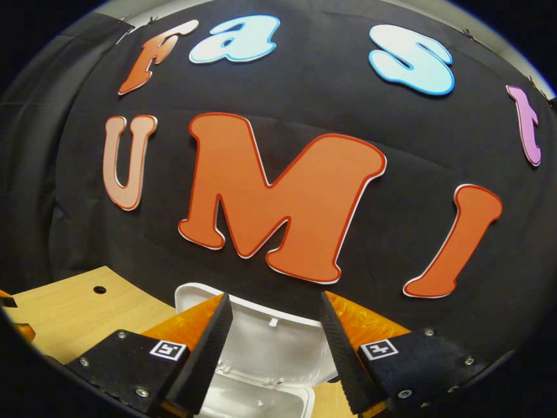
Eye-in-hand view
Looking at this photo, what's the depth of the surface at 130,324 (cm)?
41.3 cm
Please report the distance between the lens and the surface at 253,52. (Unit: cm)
27.6 cm
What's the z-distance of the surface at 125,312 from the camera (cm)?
45.2 cm
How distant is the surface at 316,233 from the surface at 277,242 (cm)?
6.8 cm
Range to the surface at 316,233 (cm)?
32.3 cm
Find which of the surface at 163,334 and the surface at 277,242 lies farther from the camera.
the surface at 277,242
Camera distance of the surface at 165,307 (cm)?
56.0 cm
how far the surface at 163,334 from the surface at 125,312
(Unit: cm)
66.1 cm
